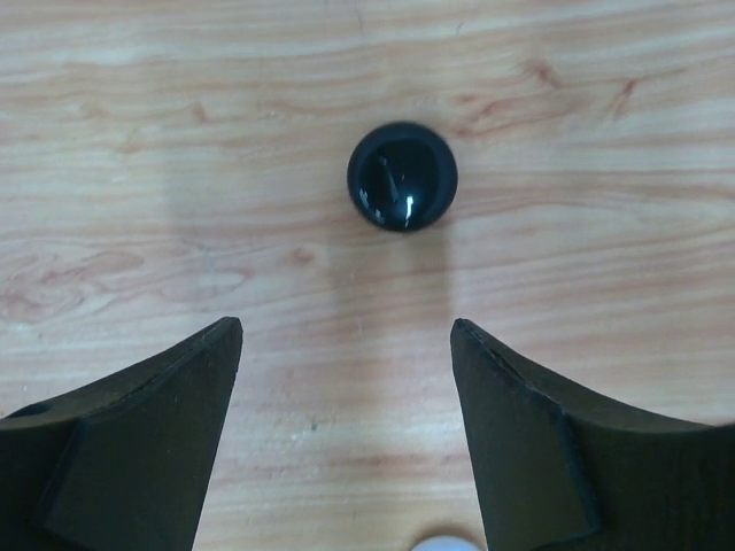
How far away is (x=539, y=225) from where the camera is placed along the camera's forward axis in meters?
0.21

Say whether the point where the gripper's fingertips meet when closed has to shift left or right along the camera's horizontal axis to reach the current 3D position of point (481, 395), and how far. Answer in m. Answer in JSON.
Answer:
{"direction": "right", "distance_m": 0.037}

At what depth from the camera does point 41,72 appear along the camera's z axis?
21.0cm

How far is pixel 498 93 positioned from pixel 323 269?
0.12m

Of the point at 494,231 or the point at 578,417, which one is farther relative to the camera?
the point at 494,231

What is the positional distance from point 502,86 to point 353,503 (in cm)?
22.3

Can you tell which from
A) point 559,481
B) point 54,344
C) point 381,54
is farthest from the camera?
point 54,344

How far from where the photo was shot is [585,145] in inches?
8.22

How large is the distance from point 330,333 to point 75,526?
0.16 m

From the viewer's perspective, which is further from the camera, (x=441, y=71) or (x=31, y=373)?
(x=31, y=373)

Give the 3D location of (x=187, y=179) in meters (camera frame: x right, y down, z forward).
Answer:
(-0.085, -0.045, 0.216)

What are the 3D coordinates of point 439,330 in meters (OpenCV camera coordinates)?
(0.037, 0.029, 0.223)

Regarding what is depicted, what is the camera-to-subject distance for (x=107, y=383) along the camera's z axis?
9.0 cm

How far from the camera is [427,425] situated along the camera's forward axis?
0.23 m

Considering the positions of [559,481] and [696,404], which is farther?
[696,404]

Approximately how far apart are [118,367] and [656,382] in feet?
0.90

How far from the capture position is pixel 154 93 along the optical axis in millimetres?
210

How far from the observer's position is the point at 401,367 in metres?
0.23

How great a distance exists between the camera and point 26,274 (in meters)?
0.22

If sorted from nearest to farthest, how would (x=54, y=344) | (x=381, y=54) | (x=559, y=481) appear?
(x=559, y=481), (x=381, y=54), (x=54, y=344)

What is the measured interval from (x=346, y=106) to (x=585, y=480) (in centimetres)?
18.5

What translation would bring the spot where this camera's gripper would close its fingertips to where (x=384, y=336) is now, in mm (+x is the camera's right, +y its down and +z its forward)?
(16, 13, 75)

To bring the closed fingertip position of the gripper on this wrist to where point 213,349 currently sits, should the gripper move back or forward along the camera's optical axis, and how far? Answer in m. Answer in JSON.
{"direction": "back", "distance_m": 0.025}

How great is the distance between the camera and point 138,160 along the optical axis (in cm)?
21.5

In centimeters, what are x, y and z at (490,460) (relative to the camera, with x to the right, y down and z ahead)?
(3.1, 4.6, 10.7)

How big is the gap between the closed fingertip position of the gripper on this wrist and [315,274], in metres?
0.08

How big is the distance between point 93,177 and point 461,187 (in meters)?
0.18
